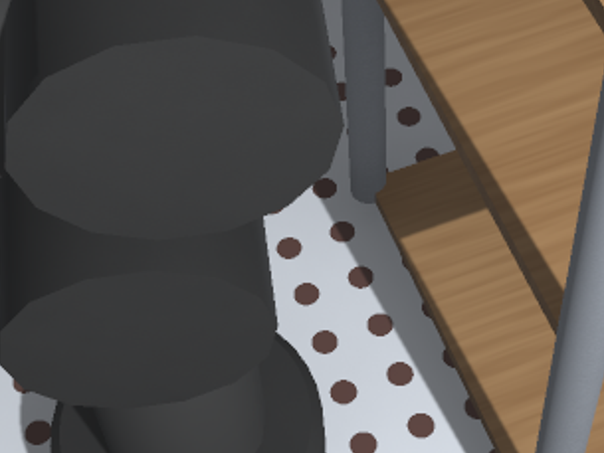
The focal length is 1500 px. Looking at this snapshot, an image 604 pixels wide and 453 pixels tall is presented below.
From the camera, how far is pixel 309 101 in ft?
1.053

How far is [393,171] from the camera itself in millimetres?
621

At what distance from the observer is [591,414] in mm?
436

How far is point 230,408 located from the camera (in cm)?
48.1

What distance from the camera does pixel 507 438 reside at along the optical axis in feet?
1.818

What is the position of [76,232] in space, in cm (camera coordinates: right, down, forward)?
(-5.7, 0.1, 37.8)

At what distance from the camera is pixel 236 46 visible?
0.303m

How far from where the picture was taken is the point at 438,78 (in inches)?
18.80

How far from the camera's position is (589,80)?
1.555ft

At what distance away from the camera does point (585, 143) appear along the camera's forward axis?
0.461 meters
